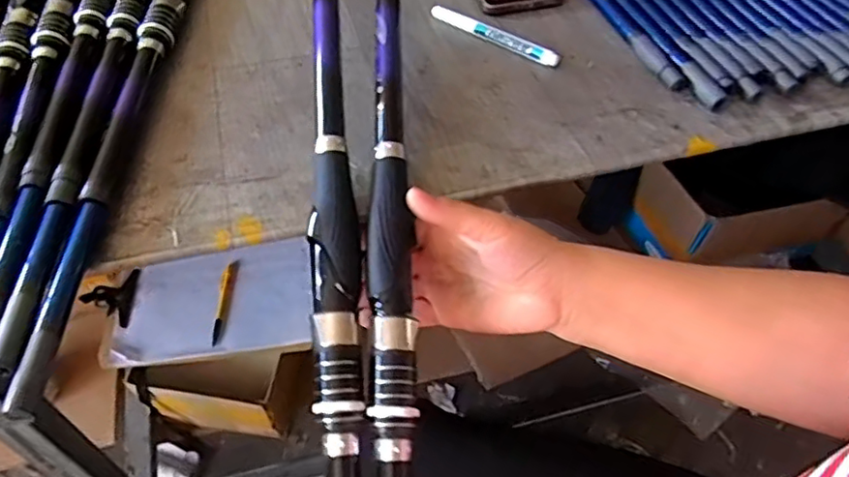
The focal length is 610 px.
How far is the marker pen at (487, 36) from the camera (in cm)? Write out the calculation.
Edges: (431, 10), (559, 63)
Actual span across the view: about 11.8 cm
Apparent span = sqrt((559 - 431)^2 + (63 - 10)^2) = 139 px
Distance from the camera = focal length * actual span / apparent span = 610 * 11.8 / 139 = 51.8 cm
